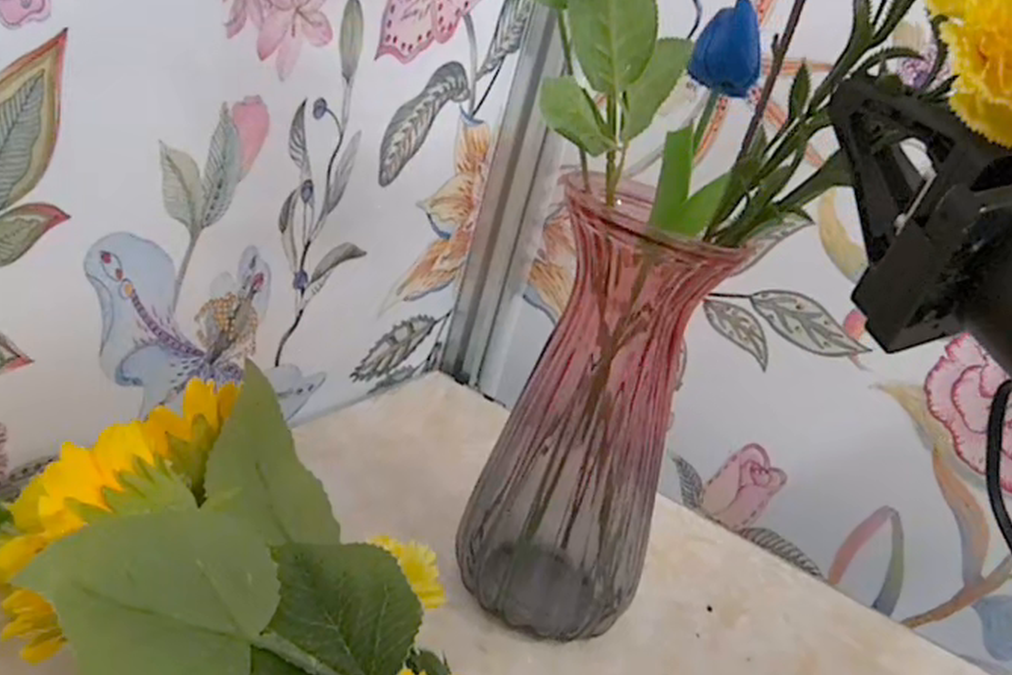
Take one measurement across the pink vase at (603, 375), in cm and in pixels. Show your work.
Actual span ~ 20.7 cm
Opposite edges: (516, 628), (653, 232)
Span in pixels = sqrt((653 - 516)**2 + (628 - 232)**2) = 419 px
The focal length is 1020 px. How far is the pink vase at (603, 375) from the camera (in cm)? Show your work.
Depth = focal length * actual span / span in pixels = 1020 * 20.7 / 419 = 50.4 cm
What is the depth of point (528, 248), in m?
0.828
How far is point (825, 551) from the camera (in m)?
0.772
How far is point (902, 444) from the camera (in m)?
0.731
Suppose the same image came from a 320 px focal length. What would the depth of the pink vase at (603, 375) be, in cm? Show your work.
Depth = focal length * actual span / span in pixels = 320 * 20.7 / 419 = 15.8 cm
